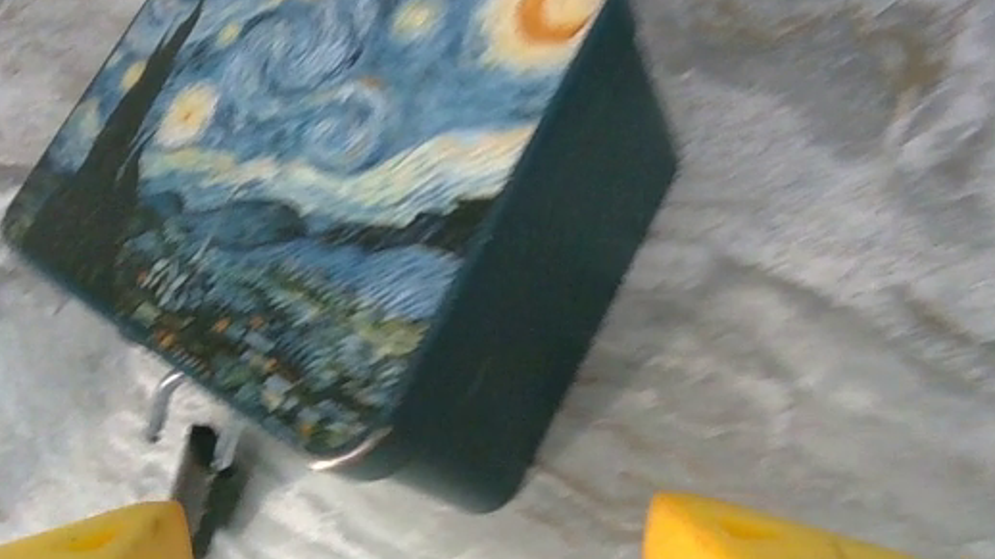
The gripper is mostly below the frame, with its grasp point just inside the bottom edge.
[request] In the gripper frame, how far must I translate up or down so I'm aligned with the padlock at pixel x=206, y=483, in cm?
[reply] Move 10 cm down.
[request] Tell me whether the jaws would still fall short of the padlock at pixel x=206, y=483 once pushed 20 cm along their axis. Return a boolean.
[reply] False
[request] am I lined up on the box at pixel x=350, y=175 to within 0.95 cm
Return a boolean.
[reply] False
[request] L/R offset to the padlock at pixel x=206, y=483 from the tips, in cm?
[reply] 7 cm left, roughly.
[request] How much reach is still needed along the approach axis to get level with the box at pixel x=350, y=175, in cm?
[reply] 10 cm.
